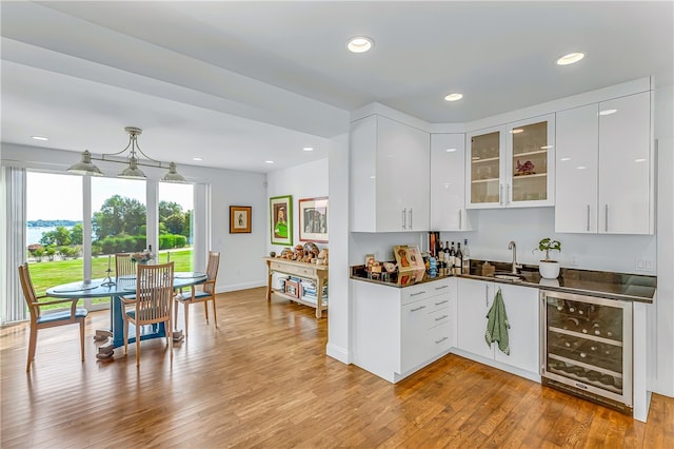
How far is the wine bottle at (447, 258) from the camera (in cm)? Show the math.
Edge pixels: (448, 241), (447, 272)
True span ≈ 37.8 cm
Span in the image = √((448 - 447)² + (272 - 241)²) = 31 px
Focal length ≈ 310 px
Distance from the camera = focal length · true span / span in the image = 310 · 37.8 / 31 = 378.0 cm
